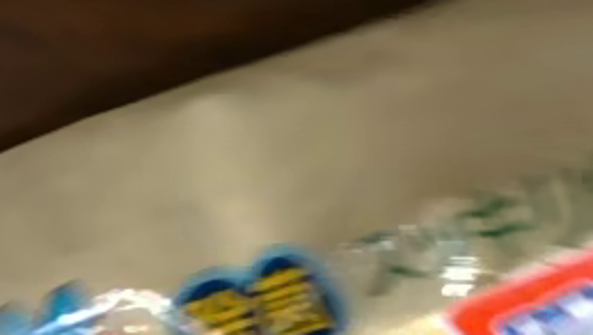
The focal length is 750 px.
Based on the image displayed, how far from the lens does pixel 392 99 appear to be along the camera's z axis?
10.0 cm

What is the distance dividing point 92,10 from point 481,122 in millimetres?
56

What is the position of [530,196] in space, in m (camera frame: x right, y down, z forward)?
(0.032, 0.004, 0.100)

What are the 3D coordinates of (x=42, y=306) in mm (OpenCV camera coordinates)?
(-35, 19, 105)

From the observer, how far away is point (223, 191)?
10.1 centimetres

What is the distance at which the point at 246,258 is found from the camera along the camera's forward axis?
0.101 metres

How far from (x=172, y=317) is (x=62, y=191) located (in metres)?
0.023

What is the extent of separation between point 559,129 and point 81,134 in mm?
66

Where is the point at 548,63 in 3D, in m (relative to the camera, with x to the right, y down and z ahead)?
(0.035, -0.014, 0.100)

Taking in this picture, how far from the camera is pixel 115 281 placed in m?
0.103

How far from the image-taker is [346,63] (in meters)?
0.101

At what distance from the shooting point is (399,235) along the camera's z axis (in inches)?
3.96

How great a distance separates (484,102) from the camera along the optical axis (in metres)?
0.100

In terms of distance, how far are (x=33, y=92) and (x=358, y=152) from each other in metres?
0.046

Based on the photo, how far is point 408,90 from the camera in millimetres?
100

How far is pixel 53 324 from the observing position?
105 millimetres

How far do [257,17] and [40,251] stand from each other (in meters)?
0.044

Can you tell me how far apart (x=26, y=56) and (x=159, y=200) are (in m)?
0.027
